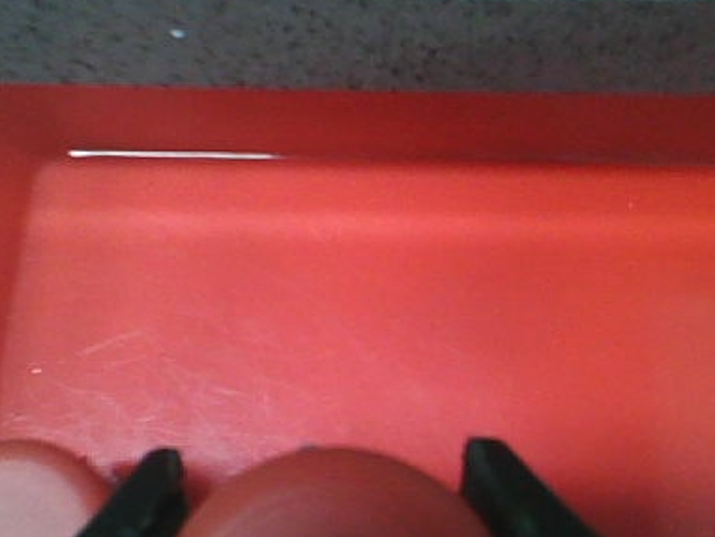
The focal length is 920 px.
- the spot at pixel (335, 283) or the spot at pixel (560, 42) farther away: The spot at pixel (335, 283)
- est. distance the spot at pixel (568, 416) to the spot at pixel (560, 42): 9.9 centimetres
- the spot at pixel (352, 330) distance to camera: 24.9 centimetres
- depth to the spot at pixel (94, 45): 19.6 centimetres
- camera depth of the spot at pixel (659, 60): 20.2 centimetres
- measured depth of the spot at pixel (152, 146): 25.9 centimetres
